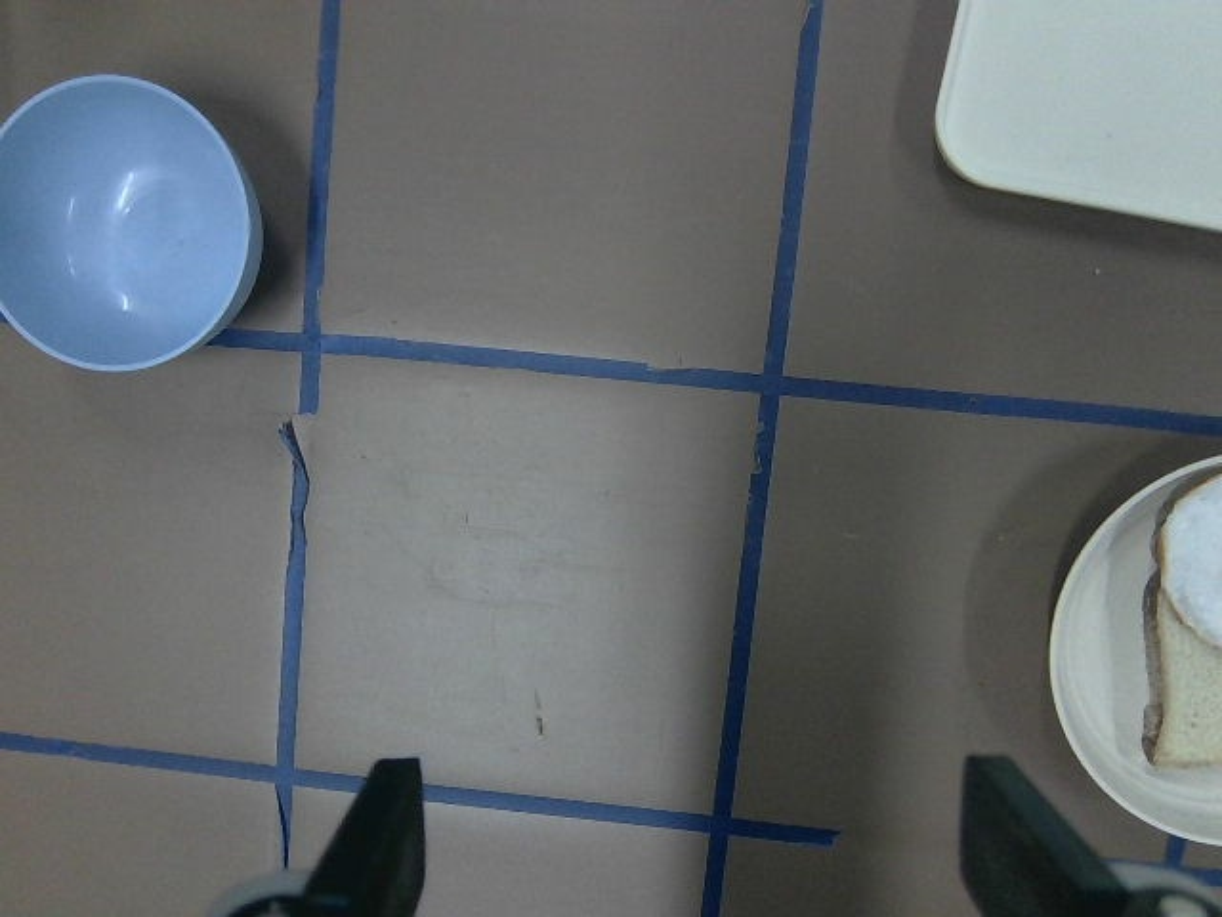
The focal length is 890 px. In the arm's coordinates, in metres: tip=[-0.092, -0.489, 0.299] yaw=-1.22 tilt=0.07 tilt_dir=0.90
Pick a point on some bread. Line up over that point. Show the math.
Bread: at (1180, 736)
Spot straight below the gripper: (667, 541)
Offset right in the image ≈ 0.255 m
Offset up in the image ≈ -0.099 m
Image right, in the arm's axes = (cos(yaw), sin(yaw)) = (cos(-1.22), sin(-1.22)) = (0.344, -0.939)
Image up, in the arm's axes = (-sin(yaw), cos(yaw)) = (0.939, 0.344)
Move = offset right · image right + offset up · image up = 0.255 · (0.344, -0.939) + (-0.099) · (0.939, 0.344) = (-0.005, -0.274) m
New position = tip + move = (-0.092, -0.489) + (-0.005, -0.274) = (-0.097, -0.763) m
Length of the move = √((-0.005)² + (-0.274)²) = 0.274 m
Lined up already (within 0.02 m)? 0.274 ≥ 0.02, so no
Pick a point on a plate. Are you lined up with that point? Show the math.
Plate: at (1096, 648)
Spot straight below the gripper: (667, 541)
Offset right in the image ≈ 0.219 m
Offset up in the image ≈ -0.057 m
Image right, in the arm's axes = (cos(yaw), sin(yaw)) = (cos(-1.22), sin(-1.22)) = (0.344, -0.939)
Image up, in the arm's axes = (-sin(yaw), cos(yaw)) = (0.939, 0.344)
Move = offset right · image right + offset up · image up = 0.219 · (0.344, -0.939) + (-0.057) · (0.939, 0.344) = (0.022, -0.225) m
New position = tip + move = (-0.092, -0.489) + (0.022, -0.225) = (-0.070, -0.714) m
Length of the move = √(0.022² + (-0.225)²) = 0.226 m
Lined up (within 0.02 m)? 0.226 ≥ 0.02, so no
